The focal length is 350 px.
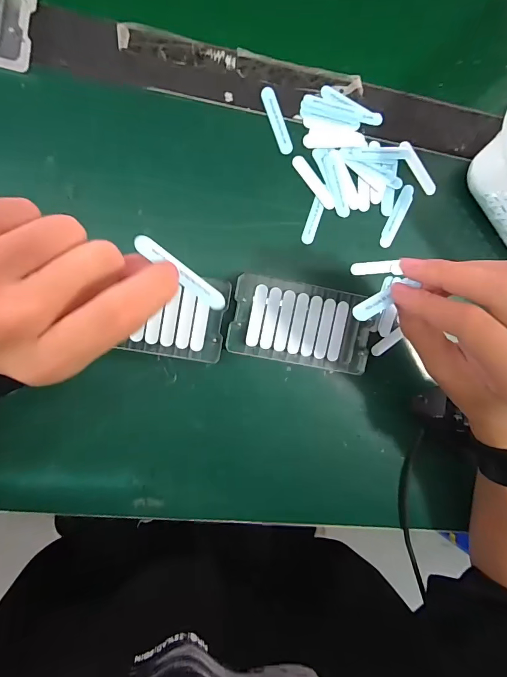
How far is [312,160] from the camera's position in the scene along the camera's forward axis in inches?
11.54

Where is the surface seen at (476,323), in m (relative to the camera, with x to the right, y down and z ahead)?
(0.113, -0.007, 0.179)

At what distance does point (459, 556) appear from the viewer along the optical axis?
400 mm

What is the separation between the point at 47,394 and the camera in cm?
27.7

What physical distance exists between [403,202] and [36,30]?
0.315m

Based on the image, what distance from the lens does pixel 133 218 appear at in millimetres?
276

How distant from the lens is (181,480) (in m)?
0.304

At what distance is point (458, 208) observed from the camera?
319mm

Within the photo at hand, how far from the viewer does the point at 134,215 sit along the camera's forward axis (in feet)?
0.906

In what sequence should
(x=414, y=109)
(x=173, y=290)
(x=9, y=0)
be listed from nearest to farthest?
(x=173, y=290)
(x=9, y=0)
(x=414, y=109)

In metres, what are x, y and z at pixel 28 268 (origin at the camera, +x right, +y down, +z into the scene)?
(-0.090, -0.028, 0.141)

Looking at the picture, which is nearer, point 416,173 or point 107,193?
point 107,193

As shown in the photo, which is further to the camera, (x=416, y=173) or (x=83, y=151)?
(x=416, y=173)

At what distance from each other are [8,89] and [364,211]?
0.953ft

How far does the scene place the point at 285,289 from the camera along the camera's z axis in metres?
0.292

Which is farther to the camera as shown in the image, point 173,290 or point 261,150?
point 261,150

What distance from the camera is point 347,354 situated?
0.306 meters

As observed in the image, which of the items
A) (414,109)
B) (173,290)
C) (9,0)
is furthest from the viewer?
(414,109)

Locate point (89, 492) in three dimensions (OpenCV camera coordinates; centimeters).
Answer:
(-13.7, 12.9, 29.4)

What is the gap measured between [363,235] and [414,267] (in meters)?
0.117

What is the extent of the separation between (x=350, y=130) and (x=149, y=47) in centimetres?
17.0

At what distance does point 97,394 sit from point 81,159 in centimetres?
18.3

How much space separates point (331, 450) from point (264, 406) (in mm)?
77
